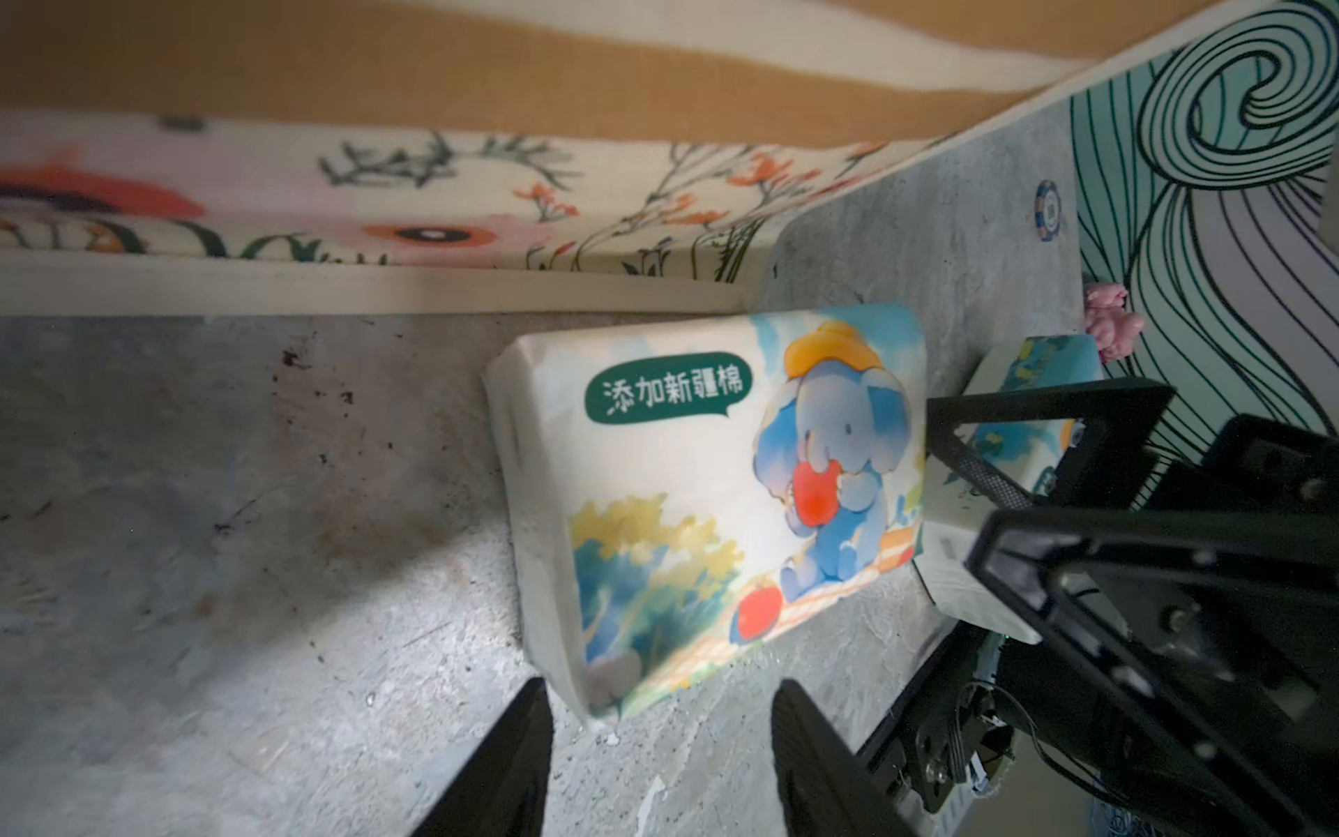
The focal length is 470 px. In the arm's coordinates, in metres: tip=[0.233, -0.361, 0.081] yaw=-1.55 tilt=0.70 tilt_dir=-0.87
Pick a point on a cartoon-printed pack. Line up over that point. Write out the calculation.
Cartoon-printed pack: at (713, 451)
Spot straight below the gripper: (621, 655)
Offset right in the picture ≈ 0.025 m
Offset up in the picture ≈ 0.043 m
Picture right, in the arm's axes = (cos(yaw), sin(yaw)) = (cos(-1.55), sin(-1.55)) = (0.021, -1.000)
Picture up, in the arm's axes = (-sin(yaw), cos(yaw)) = (1.000, 0.021)
Move = offset right × picture right + offset up × picture up = 0.025 × (0.021, -1.000) + 0.043 × (1.000, 0.021) = (0.044, -0.024) m
New position = tip + move = (0.233, -0.361) + (0.044, -0.024) = (0.277, -0.385) m
Length of the move = √(0.044² + (-0.024)²) = 0.050 m
Lined up to begin with (within 0.02 m)? 0.050 ≥ 0.02, so no
